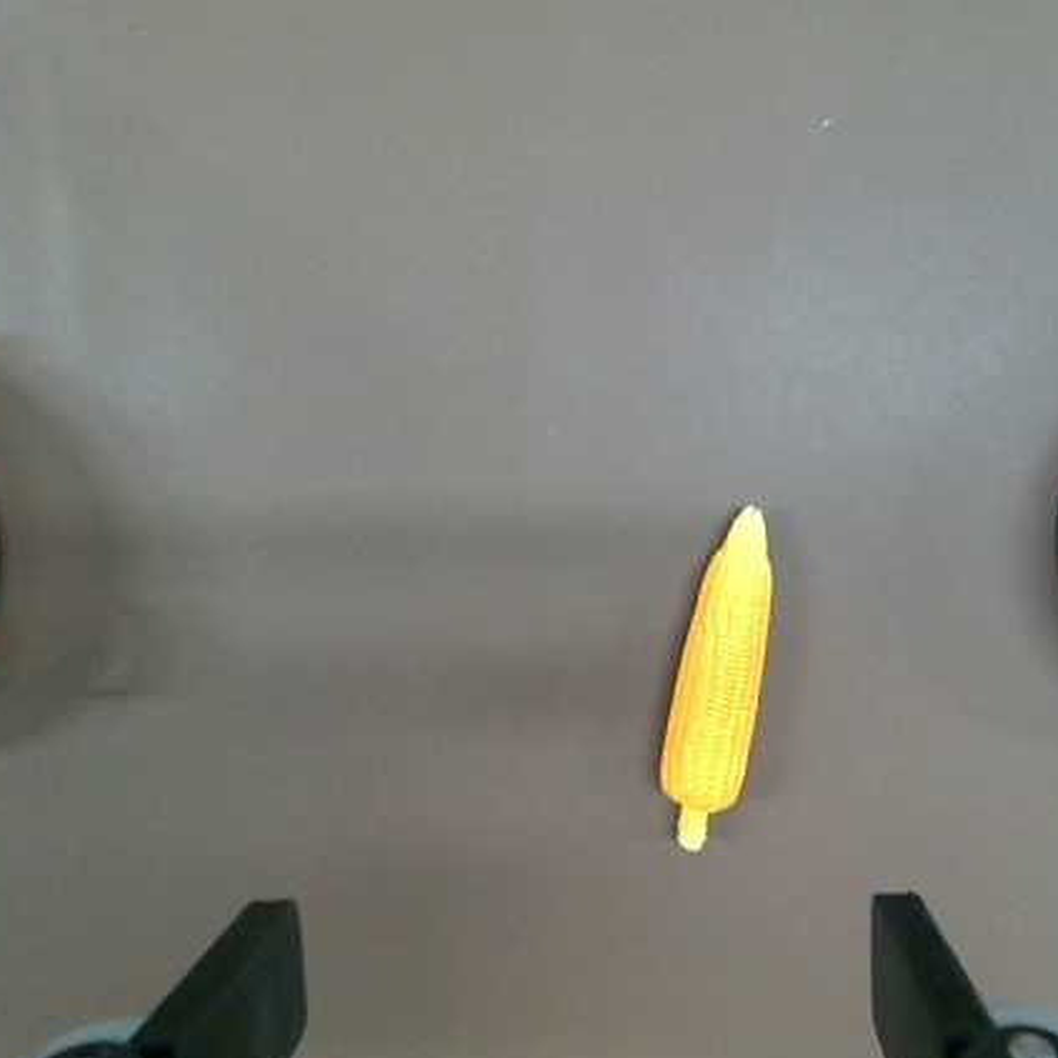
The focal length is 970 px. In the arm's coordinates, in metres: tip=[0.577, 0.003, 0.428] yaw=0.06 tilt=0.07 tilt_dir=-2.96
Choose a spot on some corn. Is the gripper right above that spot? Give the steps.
Corn: pixel (701, 766)
Where the gripper would land: (681, 568)
Offset right in the image ≈ 0.011 m
Offset up in the image ≈ -0.113 m
Image right, in the arm's axes = (cos(yaw), sin(yaw)) = (cos(0.06), sin(0.06)) = (0.998, 0.060)
Image up, in the arm's axes = (-sin(yaw), cos(yaw)) = (-0.060, 0.998)
Move = offset right × image right + offset up × image up = 0.011 × (0.998, 0.060) + (-0.113) × (-0.060, 0.998) = (0.018, -0.112) m
Goal = tip + move = (0.577, 0.003) + (0.018, -0.112) = (0.595, -0.109) m
Distance to move = √(0.018² + (-0.112)²) = 0.113 m
Lined up (within 0.02 m)? 0.113 ≥ 0.02, so no
